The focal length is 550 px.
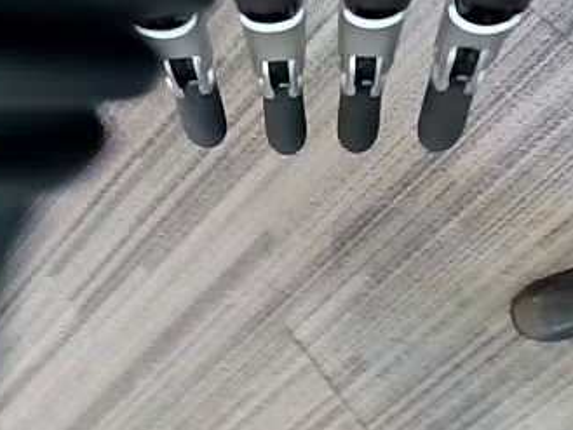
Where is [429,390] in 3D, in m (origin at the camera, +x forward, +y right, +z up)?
(0.615, 0.164, -0.202)

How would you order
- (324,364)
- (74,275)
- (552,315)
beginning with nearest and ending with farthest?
(552,315) → (324,364) → (74,275)

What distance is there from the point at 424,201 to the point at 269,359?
10.71 inches

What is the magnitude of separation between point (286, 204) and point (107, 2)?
0.61m

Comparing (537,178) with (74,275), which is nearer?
(537,178)

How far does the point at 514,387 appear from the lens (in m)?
0.58

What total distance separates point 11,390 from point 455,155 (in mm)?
720

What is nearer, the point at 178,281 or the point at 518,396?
the point at 518,396

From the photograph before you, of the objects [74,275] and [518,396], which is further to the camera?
[74,275]

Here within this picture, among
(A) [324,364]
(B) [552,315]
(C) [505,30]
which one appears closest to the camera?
(C) [505,30]

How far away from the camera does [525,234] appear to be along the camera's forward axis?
0.59m

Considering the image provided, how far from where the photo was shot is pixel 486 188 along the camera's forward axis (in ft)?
1.98

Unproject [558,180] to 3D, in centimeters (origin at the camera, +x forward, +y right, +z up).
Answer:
(58.1, 28.8, 3.6)

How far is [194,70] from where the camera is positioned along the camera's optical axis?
0.459 feet

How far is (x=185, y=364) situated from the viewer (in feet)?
2.36

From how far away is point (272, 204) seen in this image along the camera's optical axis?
0.68 m

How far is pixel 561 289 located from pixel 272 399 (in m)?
0.36

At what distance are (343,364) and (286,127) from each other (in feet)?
1.66

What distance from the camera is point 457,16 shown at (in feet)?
0.45

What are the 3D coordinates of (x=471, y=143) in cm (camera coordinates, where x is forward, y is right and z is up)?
(61.3, 20.7, 7.8)

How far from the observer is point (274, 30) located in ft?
0.50

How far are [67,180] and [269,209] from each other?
1.907 feet

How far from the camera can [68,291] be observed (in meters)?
0.79
